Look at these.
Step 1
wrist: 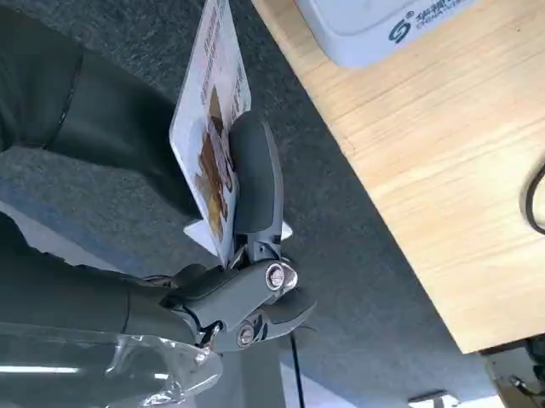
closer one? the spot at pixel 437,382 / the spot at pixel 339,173 the spot at pixel 339,173
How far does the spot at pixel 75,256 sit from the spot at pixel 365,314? 1.43 m
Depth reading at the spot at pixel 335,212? 1.37 m
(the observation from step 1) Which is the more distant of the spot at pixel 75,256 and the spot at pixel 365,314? the spot at pixel 365,314
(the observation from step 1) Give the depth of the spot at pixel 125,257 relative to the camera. 1.41 m
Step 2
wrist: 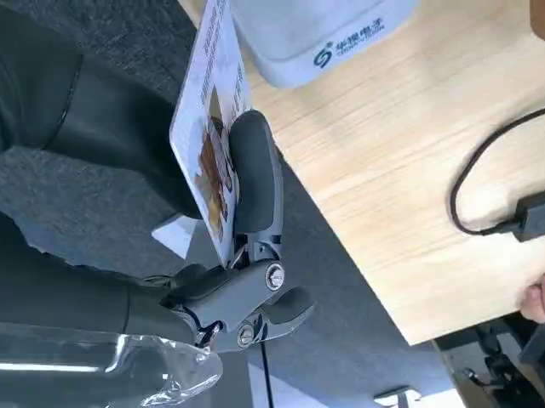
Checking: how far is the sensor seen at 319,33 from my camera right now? 0.18 m
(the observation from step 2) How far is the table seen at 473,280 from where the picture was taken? 0.43 m
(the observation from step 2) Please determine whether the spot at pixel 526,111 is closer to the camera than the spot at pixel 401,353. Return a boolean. true
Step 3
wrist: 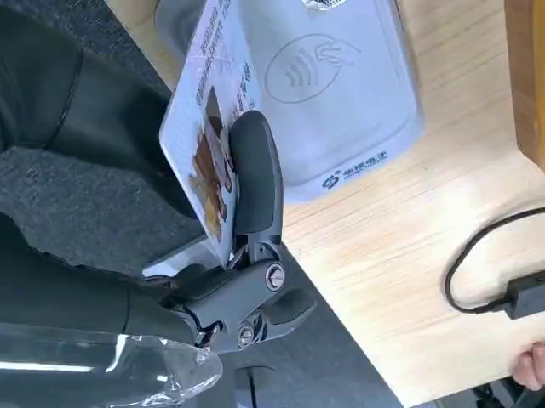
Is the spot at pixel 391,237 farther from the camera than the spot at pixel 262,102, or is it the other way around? the spot at pixel 391,237
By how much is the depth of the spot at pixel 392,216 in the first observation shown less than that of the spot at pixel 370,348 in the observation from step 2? 2.14 m
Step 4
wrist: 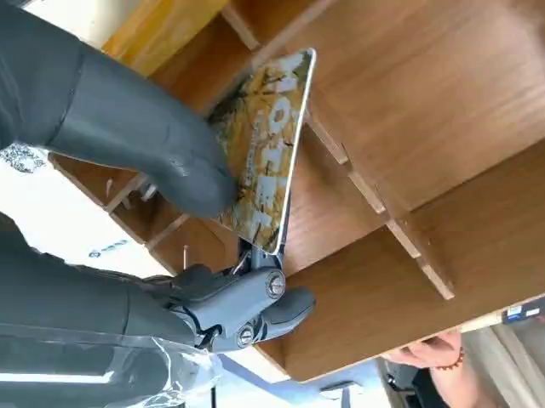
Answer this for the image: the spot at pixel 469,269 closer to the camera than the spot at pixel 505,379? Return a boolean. true
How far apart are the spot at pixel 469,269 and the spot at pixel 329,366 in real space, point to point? 0.09 m
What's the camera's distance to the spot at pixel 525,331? 0.74 m
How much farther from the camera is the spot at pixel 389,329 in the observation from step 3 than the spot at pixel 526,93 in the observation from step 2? 0.11 m
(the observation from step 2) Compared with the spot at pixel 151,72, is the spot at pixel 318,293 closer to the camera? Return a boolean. false
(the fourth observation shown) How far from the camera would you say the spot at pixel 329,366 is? 0.22 m
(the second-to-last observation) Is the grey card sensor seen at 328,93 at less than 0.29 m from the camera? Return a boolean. true
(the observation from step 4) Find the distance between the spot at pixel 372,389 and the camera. 3.58 m
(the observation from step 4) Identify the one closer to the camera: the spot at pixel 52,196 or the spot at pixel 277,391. the spot at pixel 52,196
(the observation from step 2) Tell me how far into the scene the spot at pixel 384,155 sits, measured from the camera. 0.28 m
